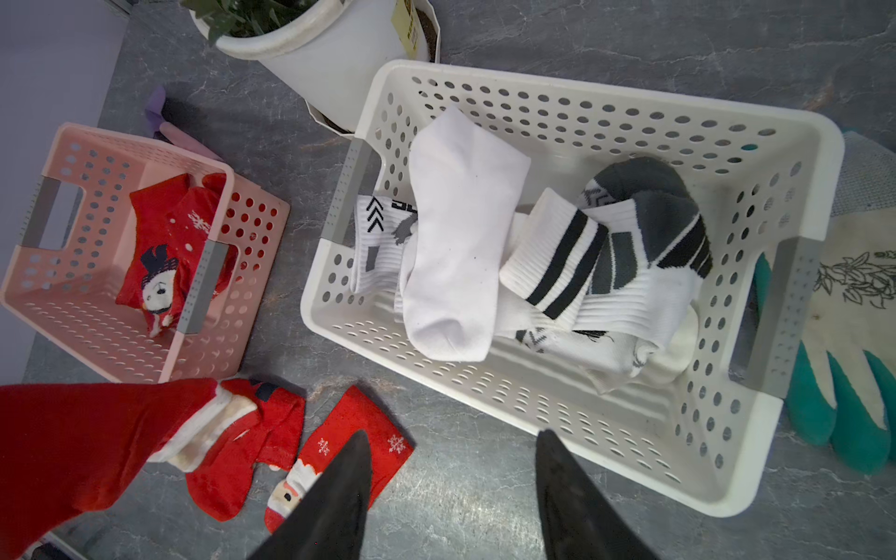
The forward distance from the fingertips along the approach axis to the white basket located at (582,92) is 17.2 cm.
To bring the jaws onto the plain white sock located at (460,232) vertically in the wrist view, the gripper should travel 1.0 cm up.
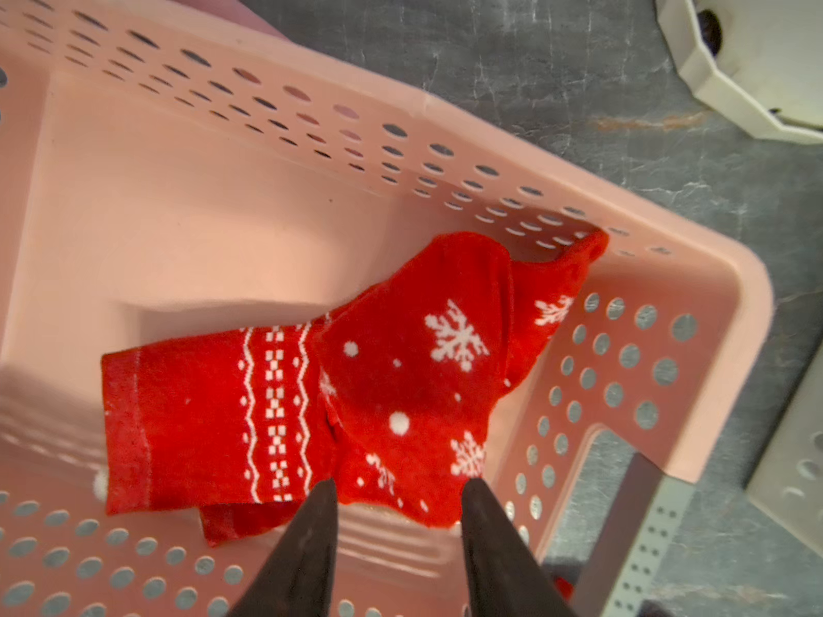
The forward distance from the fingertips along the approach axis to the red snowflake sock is 3.9 cm.
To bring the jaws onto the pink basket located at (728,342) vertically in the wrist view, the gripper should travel 3.3 cm up.
